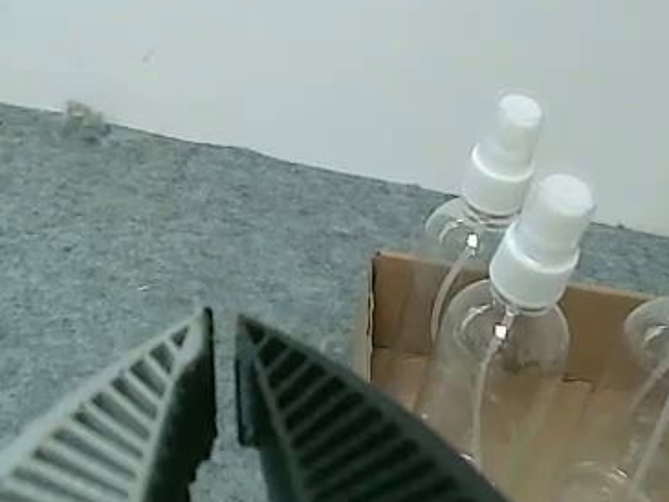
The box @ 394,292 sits 37.2 cm from the camera.
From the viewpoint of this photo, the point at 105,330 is 37.5 cm away.
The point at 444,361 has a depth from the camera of 28.7 cm.
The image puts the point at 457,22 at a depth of 45.9 cm.
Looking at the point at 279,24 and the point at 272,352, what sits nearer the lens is the point at 272,352.
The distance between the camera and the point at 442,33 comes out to 46.4 cm.
